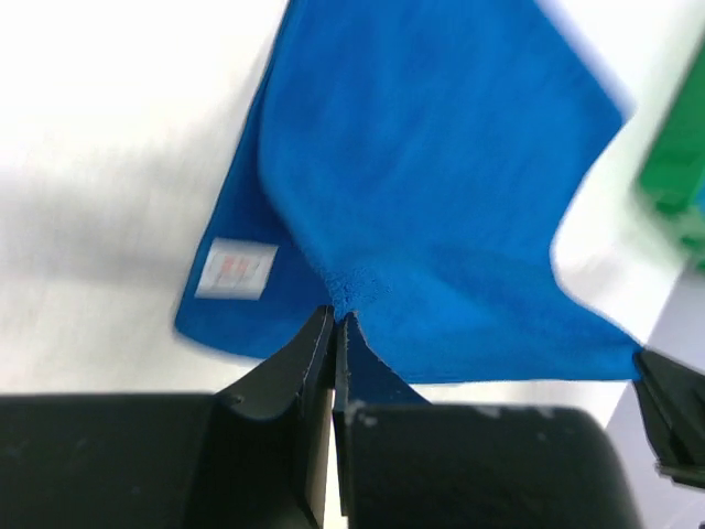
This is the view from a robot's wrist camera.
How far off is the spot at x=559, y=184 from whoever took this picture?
~38.0 centimeters
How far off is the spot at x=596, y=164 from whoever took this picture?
~42.5 centimeters
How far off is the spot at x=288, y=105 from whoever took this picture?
~22.1 centimeters
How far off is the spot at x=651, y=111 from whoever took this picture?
~45.9 centimeters
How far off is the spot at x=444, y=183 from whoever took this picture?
~29.8 centimeters
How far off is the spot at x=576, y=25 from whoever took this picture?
~33.8 centimeters
